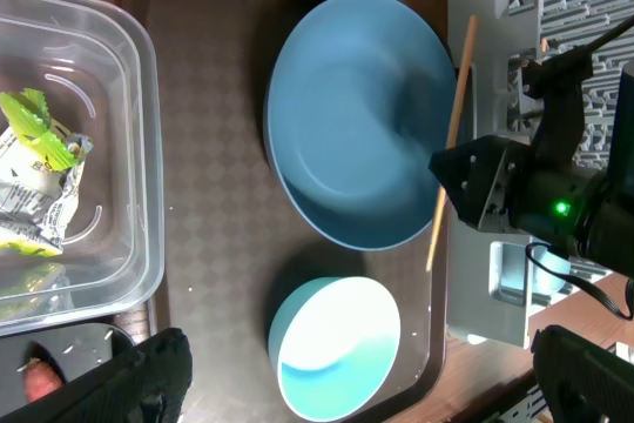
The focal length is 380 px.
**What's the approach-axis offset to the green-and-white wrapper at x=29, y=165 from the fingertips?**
5.1in

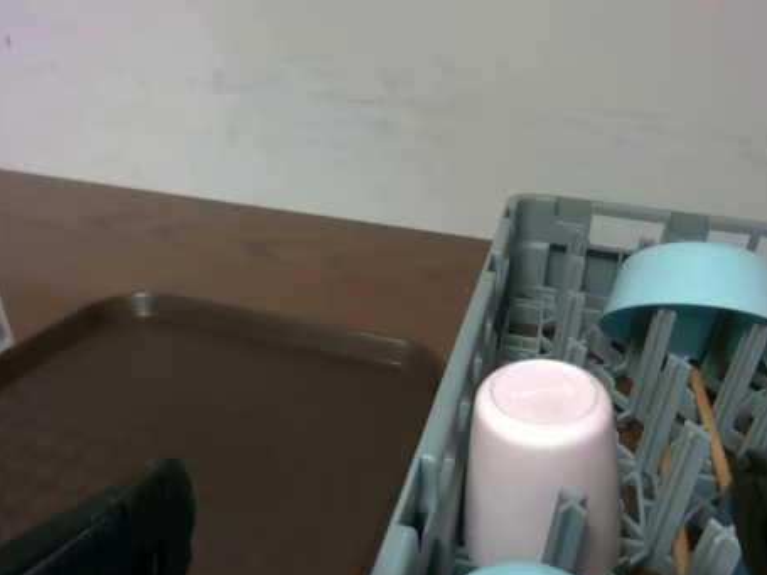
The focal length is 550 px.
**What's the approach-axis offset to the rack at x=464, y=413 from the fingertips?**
5.0in

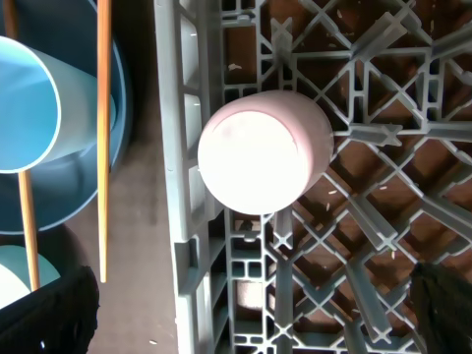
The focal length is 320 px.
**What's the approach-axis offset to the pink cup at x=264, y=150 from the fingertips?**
2.7in

